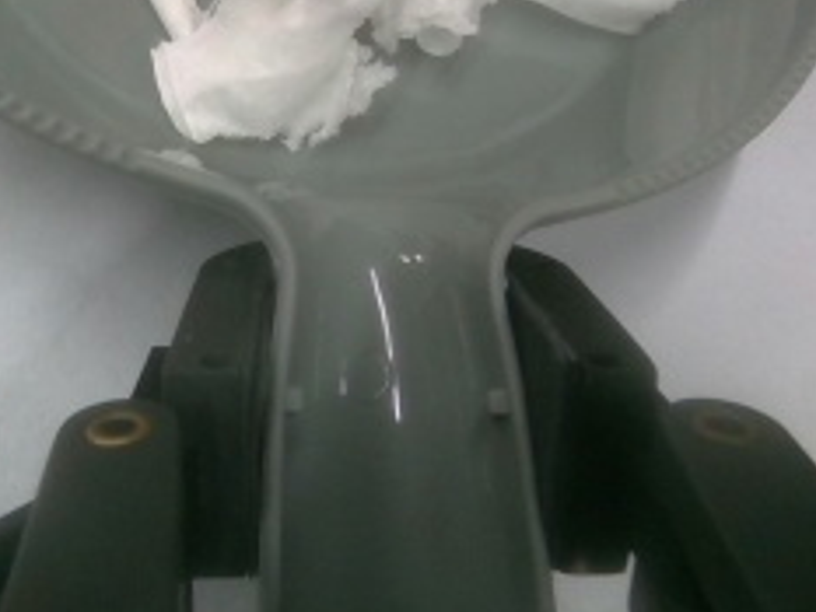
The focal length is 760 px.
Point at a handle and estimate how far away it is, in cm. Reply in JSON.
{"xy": [404, 561], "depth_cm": 7.0}
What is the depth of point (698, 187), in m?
0.148
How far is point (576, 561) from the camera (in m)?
0.074
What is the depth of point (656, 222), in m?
0.143
